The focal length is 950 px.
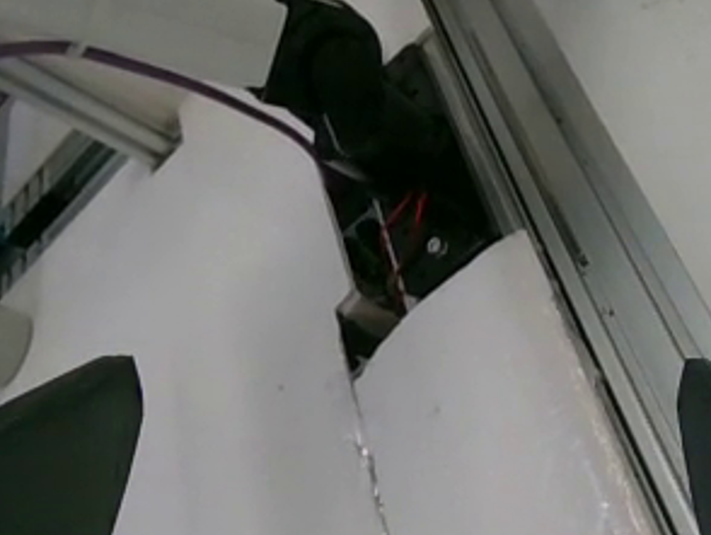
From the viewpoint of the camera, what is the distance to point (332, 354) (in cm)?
62.2

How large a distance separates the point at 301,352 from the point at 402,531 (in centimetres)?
16.9

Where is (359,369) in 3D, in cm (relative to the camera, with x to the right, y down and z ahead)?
(0.3, 6.4, 60.5)

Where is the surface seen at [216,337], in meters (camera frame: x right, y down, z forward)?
(-0.104, 0.053, 0.733)

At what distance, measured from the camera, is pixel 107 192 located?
0.991 metres

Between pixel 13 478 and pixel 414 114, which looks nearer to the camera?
pixel 13 478

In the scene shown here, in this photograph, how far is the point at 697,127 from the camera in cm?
47.5

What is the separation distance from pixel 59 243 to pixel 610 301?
2.328 ft

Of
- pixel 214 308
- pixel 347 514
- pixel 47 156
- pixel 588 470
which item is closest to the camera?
pixel 588 470

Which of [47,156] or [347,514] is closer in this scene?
[347,514]

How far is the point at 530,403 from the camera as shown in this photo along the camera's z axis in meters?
0.479

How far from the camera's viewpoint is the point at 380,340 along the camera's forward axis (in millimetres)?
602

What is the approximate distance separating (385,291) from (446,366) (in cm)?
9.1

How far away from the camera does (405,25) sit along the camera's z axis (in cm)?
69.7

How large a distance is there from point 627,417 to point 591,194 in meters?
0.132

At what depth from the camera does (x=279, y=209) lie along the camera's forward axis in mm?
736

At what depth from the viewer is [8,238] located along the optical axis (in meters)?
1.147

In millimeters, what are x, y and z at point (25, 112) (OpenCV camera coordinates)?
(-432, -204, 1286)

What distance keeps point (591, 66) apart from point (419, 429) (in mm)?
234

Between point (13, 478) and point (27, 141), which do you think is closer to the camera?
point (13, 478)

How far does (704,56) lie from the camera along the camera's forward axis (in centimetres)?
48.8

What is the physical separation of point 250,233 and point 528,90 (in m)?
0.267

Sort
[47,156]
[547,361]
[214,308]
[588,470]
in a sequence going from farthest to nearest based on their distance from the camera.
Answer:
[47,156] > [214,308] > [547,361] > [588,470]
